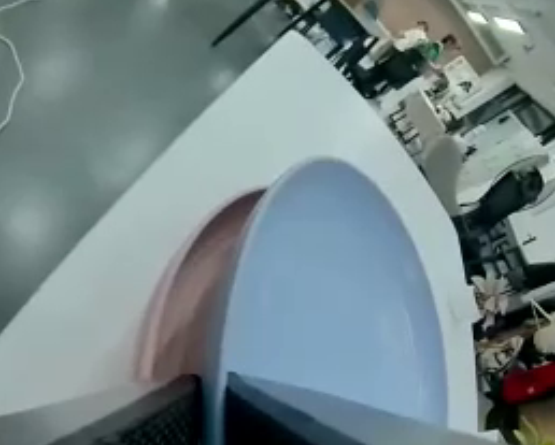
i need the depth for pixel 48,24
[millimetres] About 1057 millimetres
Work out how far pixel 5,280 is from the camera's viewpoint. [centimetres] About 65.0 centimetres
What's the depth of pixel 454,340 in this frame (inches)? About 20.3 inches
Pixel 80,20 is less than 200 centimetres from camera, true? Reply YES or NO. YES
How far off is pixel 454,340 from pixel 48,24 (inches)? About 68.7 inches
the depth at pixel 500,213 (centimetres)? About 241.3 centimetres
